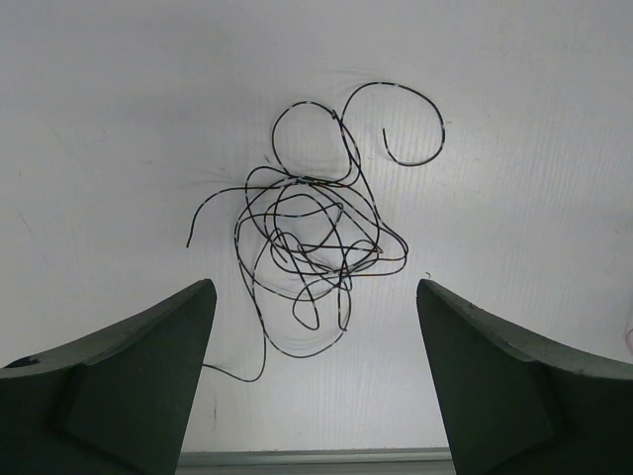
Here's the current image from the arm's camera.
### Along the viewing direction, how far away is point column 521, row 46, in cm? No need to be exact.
Its depth is about 27 cm.

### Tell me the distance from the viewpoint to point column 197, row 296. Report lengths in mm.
Somewhere near 131 mm.

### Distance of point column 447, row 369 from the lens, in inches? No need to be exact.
The depth is 5 in.

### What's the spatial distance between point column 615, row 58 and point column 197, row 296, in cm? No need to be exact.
Around 33 cm.

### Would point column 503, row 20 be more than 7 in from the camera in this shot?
yes

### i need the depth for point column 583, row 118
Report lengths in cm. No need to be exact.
It's 29 cm away.

